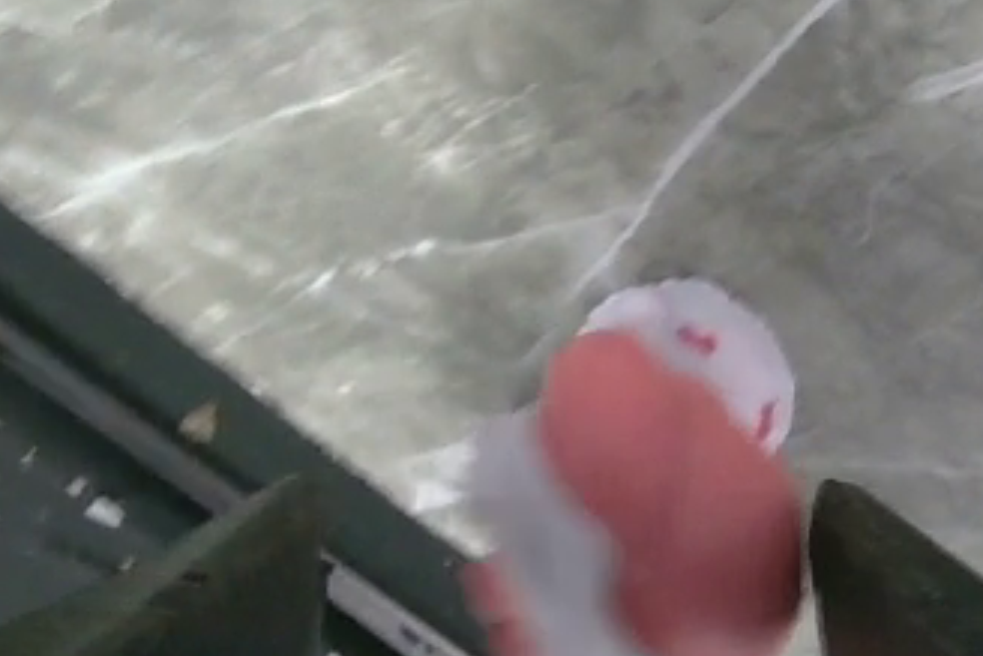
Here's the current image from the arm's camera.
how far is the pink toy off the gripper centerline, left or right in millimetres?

right by 9 mm

